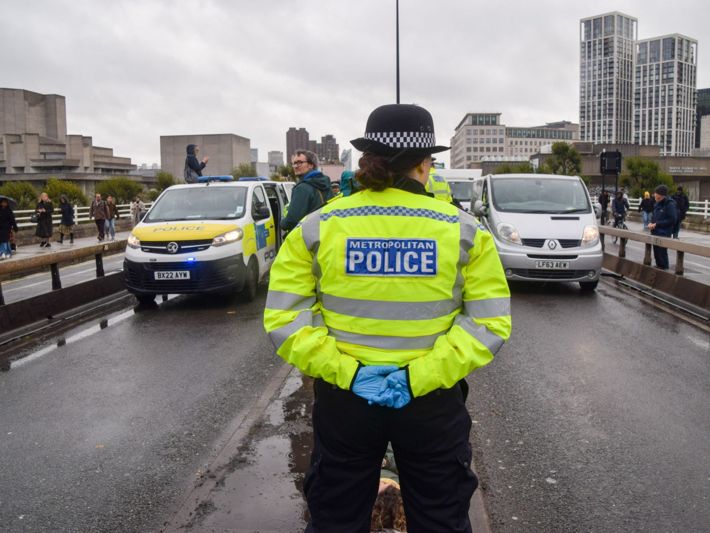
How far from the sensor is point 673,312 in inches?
353

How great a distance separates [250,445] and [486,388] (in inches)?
92.3

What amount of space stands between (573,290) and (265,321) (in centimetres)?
985

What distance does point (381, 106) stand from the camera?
7.33ft

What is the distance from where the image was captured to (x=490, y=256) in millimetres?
2213

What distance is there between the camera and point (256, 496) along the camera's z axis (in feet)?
11.0

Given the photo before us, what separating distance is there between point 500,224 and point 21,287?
10255mm

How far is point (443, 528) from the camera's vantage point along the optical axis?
6.85ft

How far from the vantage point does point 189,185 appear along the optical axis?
36.2 ft

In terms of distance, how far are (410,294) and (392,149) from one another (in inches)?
20.2

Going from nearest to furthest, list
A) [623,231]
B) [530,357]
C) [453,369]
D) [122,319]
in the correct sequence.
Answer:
1. [453,369]
2. [530,357]
3. [122,319]
4. [623,231]

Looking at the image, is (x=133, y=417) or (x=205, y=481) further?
(x=133, y=417)

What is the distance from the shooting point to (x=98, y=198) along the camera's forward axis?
25063 mm

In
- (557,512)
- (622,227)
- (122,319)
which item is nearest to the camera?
(557,512)

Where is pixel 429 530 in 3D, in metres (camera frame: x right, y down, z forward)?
(0.25, 0.90, 2.11)

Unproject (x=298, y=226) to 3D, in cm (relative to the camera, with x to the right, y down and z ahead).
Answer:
(-21, -15, 228)

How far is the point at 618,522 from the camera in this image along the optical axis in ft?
10.5

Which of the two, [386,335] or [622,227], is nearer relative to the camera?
[386,335]

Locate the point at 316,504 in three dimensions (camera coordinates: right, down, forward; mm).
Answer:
(-134, 824, 2160)

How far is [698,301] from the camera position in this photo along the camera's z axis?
29.3 ft

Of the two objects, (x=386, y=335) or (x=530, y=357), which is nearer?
(x=386, y=335)

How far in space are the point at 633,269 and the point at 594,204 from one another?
155 cm

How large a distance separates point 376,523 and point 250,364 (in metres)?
3.64
